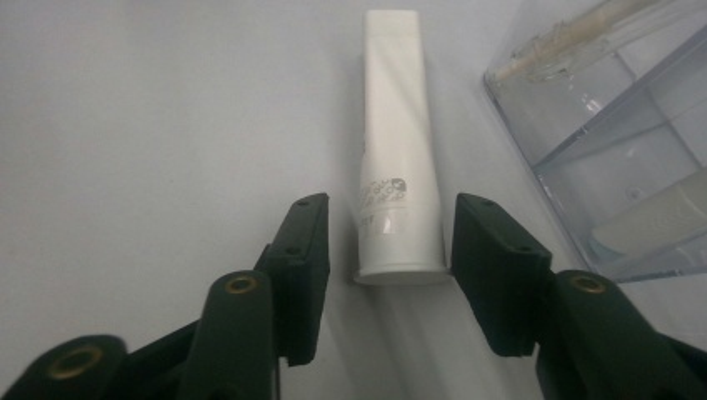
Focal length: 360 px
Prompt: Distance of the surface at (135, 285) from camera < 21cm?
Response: Yep

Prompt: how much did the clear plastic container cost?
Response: can't tell from the photo

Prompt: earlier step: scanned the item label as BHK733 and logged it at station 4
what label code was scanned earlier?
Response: BHK733

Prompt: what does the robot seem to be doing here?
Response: lining up to grasp a white tube

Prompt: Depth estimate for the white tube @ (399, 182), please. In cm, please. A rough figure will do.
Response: Depth: 10cm.

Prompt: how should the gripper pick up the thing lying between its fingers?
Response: close both fingers gently on its sides so it doesn't get squeezed or roll away.

